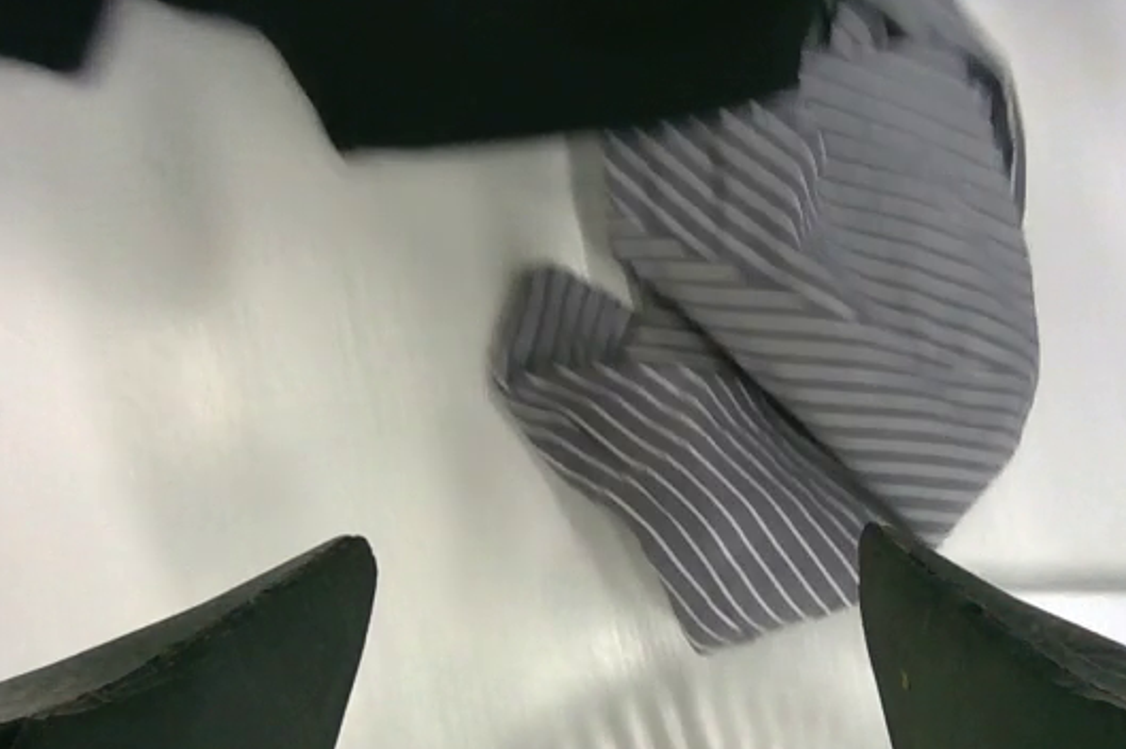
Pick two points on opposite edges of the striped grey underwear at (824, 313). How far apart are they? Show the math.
True size ≈ 15.5 cm
Edge pixels: (670, 121), (973, 500)
Apparent size = √((973 - 670)² + (500 - 121)²) = 485 px
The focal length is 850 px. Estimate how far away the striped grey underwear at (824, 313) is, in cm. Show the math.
Distance = focal length × true size / apparent size = 850 × 15.5 / 485 = 27.2 cm
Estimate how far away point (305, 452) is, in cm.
26.1
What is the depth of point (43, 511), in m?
0.246
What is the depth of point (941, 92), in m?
0.286
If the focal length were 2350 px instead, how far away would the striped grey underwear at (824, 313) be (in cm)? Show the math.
Distance = focal length × true size / apparent size = 2350 × 15.5 / 485 = 75.1 cm
